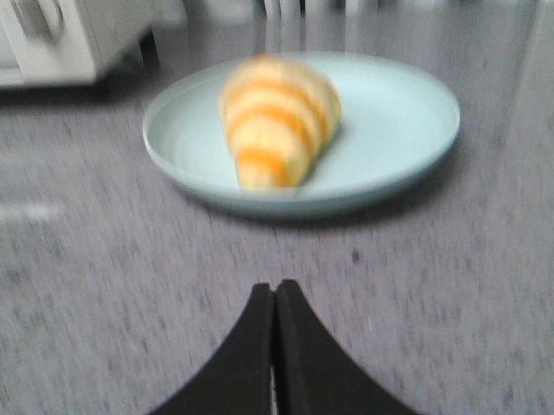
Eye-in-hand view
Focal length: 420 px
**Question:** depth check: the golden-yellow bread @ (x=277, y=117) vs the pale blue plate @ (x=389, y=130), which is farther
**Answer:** the pale blue plate

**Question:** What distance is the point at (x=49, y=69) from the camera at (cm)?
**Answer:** around 34.3 cm

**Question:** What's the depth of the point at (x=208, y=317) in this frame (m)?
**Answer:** around 0.179 m

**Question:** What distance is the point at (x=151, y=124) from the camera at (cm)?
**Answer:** around 28.2 cm

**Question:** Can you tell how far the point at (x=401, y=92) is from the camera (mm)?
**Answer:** around 322 mm

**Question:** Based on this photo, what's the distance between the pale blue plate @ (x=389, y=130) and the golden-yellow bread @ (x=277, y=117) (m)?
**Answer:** around 0.095 m

